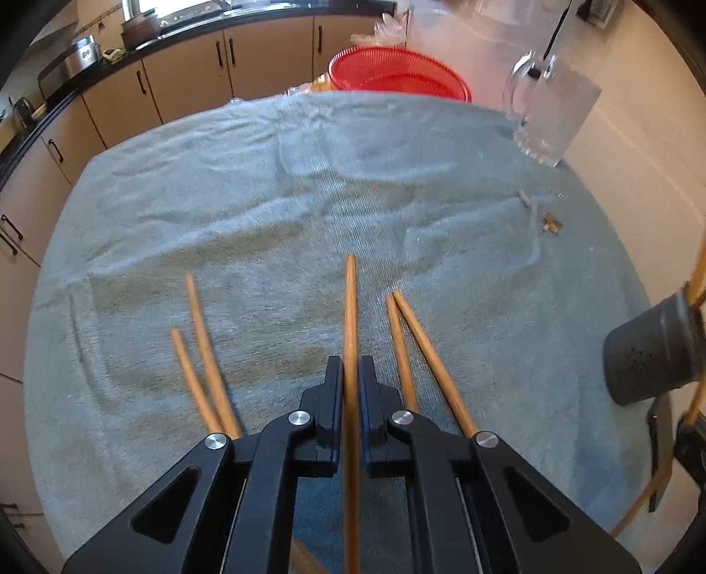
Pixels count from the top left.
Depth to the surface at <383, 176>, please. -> 20.6 cm.
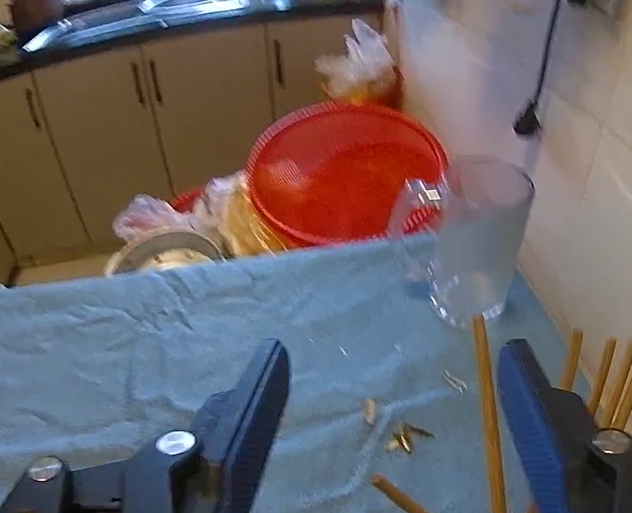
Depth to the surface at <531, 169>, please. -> 62.8 cm.
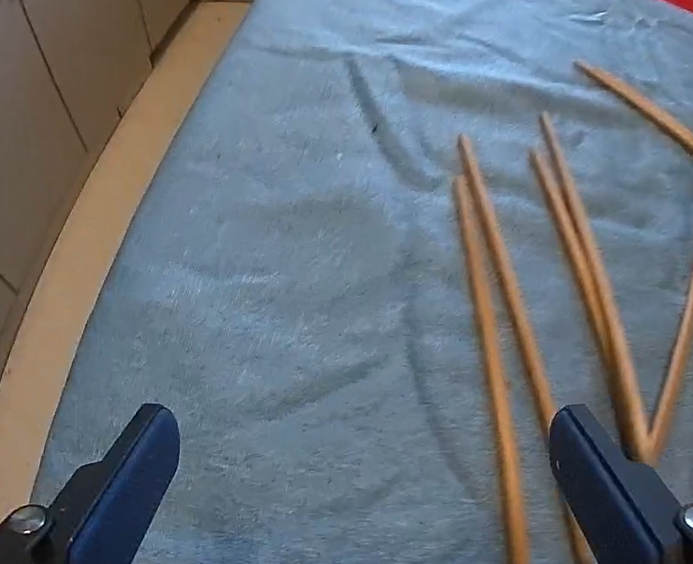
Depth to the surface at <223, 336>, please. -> 23.0 cm.
